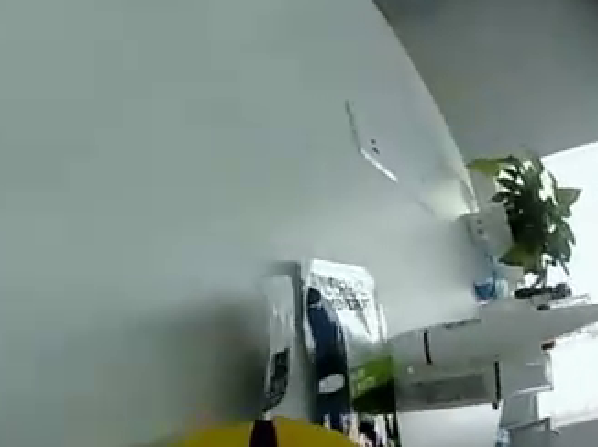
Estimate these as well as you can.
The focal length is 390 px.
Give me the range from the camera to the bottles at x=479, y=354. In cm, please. Looks like 22.7 cm.
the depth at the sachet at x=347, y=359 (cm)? Depth: 20.6 cm.
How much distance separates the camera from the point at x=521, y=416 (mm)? 1915 mm or so.
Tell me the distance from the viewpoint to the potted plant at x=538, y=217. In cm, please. The camera is 92.6 cm from the potted plant at x=538, y=217.
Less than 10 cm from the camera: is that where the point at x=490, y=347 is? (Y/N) N
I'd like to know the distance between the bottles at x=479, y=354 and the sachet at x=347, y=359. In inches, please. Estimated: 3.8 in.
